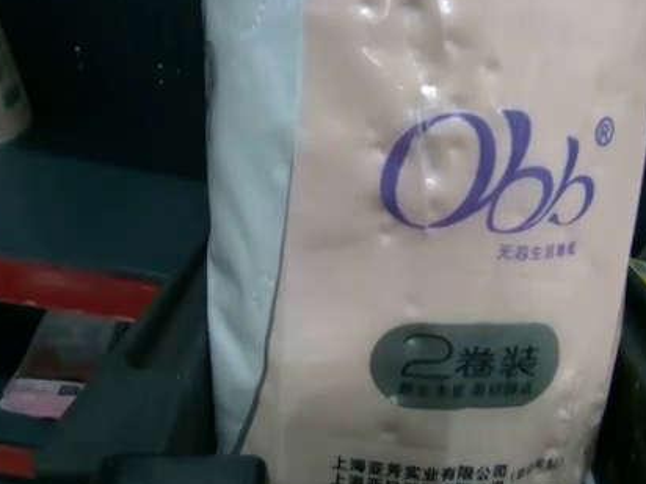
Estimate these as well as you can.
Give me the difference in range between point (72,340) and point (79,160), the first being farther.
Answer: approximately 26.2 centimeters
Along the viewing direction, how far away is point (27,412)?
Answer: approximately 75.4 centimeters
depth from camera for point (94,154)
Answer: approximately 55.5 centimeters
the camera and point (168,111) less than 90 centimeters apart? Yes or no?
Answer: yes
Depth estimate for point (171,104), please.
Answer: approximately 60.3 centimeters
does the camera sit more than 140 centimeters from point (38,140)
Yes or no?
Answer: no
How much is the distance from point (72,340) to point (171,104)?
Answer: approximately 42.6 centimeters
